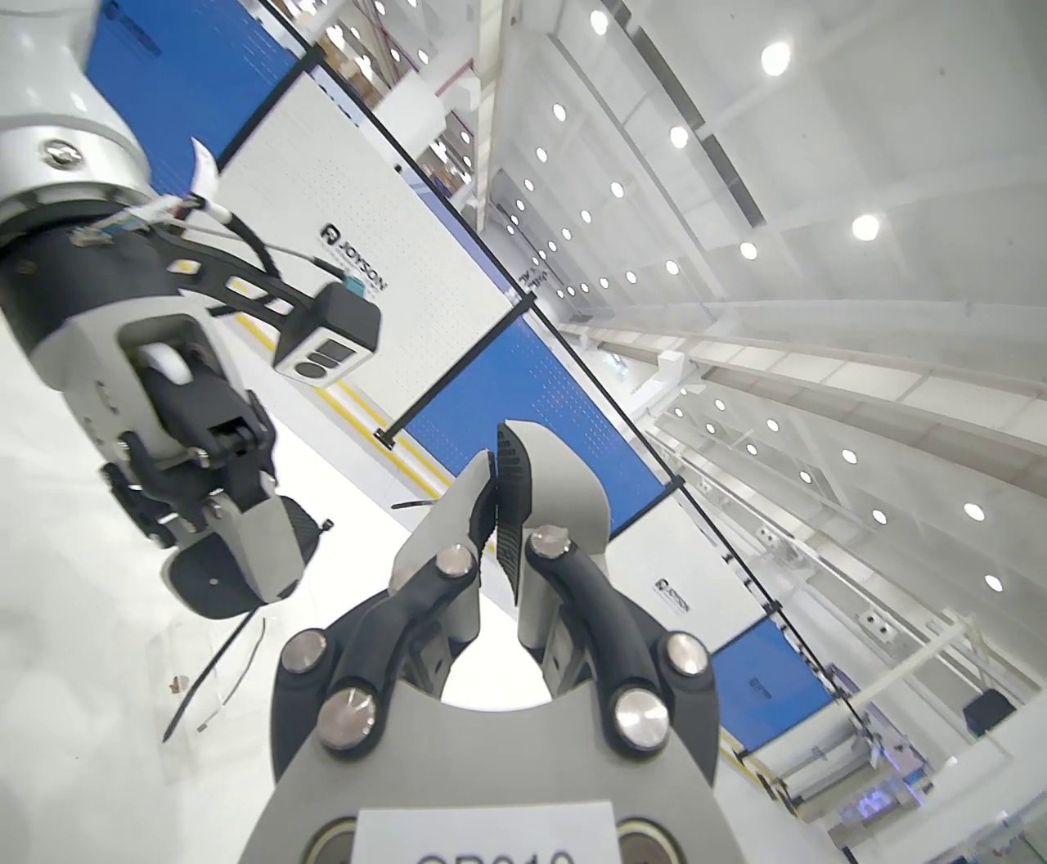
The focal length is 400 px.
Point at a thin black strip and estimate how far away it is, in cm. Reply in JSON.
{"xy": [525, 304], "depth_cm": 160.2}
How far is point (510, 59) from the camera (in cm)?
458.2
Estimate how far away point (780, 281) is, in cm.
418.7
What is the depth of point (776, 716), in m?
3.060
